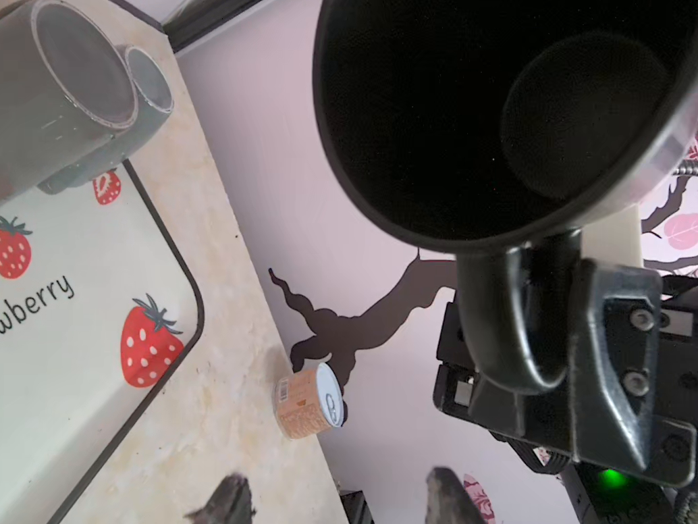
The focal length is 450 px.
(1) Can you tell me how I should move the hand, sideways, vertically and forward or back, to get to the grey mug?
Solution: 6.9 in left / 1.4 in up / 7.4 in forward
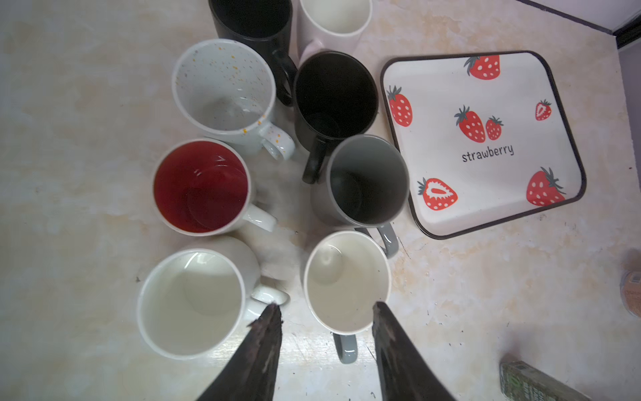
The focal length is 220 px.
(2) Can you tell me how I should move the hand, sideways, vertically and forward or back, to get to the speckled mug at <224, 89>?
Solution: 4.6 in left / 2.7 in up / 9.1 in forward
